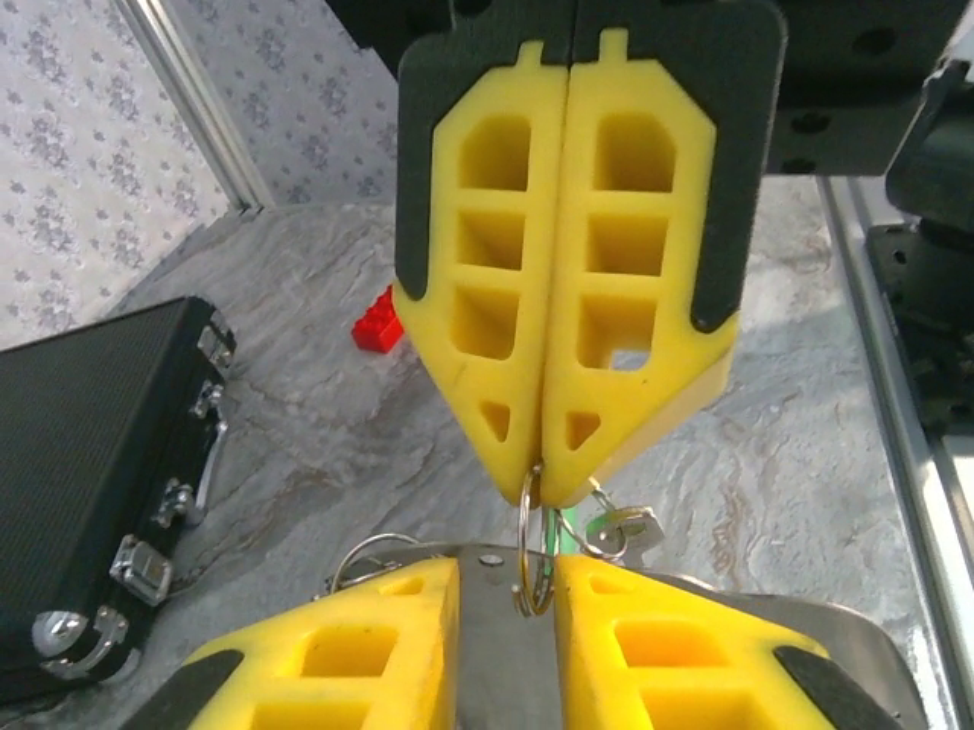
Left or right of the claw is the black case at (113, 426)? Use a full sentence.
Horizontally, the black case at (113, 426) is offset from the gripper to the left.
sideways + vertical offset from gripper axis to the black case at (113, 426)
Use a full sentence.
Move the gripper 0.253 m to the left and 0.131 m down.
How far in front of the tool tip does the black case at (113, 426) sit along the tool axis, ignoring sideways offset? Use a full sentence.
Only counting the approach direction, the black case at (113, 426) is forward of the fingertip plane by 0.260 m.
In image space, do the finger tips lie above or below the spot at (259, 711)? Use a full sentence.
In the picture, the finger tips are above the spot at (259, 711).
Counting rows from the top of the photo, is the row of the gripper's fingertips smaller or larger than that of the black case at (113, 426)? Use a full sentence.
The row number is larger for the gripper's fingertips.
